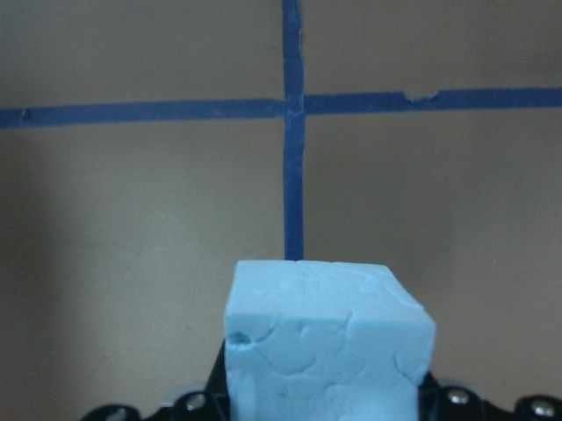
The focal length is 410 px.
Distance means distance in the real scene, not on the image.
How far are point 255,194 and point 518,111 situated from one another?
136 mm

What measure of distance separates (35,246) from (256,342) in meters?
0.17

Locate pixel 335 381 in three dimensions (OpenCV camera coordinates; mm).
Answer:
(15, 50, 118)

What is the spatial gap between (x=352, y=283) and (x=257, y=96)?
0.11 metres

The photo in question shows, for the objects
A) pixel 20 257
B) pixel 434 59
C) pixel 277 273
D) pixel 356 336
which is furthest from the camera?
pixel 20 257

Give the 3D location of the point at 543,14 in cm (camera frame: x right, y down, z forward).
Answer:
(12.3, -9.3, 19.1)

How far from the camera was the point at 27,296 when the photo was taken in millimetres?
227

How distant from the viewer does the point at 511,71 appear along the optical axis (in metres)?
0.20

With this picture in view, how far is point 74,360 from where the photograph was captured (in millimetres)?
231

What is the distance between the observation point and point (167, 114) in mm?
207

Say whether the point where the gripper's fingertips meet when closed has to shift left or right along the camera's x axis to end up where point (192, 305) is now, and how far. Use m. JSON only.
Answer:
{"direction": "left", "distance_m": 0.061}

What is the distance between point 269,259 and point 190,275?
4.3cm

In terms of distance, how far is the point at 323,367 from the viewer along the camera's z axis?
0.12 metres

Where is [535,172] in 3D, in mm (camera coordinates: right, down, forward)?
(125, -19, 202)

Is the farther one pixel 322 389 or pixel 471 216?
pixel 471 216

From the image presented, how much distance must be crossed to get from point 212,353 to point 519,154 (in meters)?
0.19

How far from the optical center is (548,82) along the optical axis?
196mm

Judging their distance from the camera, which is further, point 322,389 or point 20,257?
point 20,257

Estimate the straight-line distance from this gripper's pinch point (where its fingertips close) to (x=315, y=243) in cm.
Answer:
6.7

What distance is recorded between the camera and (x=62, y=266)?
0.732 feet

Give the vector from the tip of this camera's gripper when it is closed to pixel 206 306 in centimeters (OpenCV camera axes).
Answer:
(-5.3, -0.5, 6.2)

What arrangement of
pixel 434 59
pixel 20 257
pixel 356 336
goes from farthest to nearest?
pixel 20 257 → pixel 434 59 → pixel 356 336

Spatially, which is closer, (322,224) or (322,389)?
(322,389)

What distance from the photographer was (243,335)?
116mm

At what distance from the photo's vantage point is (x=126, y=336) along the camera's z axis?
22.7 cm

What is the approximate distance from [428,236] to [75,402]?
220 millimetres

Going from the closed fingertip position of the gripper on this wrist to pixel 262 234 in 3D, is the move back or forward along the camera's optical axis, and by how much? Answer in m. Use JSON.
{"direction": "forward", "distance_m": 0.054}
